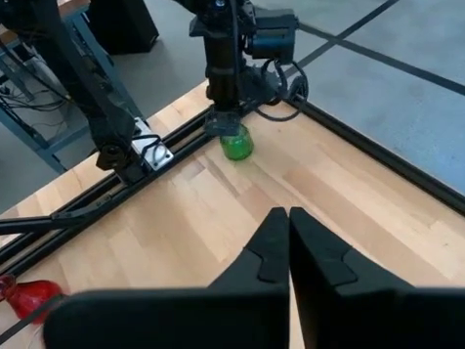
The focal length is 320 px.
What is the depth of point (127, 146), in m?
0.586
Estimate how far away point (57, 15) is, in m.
0.420
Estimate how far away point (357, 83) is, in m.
1.987
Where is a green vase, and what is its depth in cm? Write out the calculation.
Pixel: (237, 145)
Opposite edges: (224, 150), (250, 137)
Apparent size = sqrt((250 - 224)**2 + (150 - 137)**2) = 29 px
Physical size ~ 5.9 cm
Distance = focal length * physical size / apparent size = 320 * 5.9 / 29 = 65.1 cm
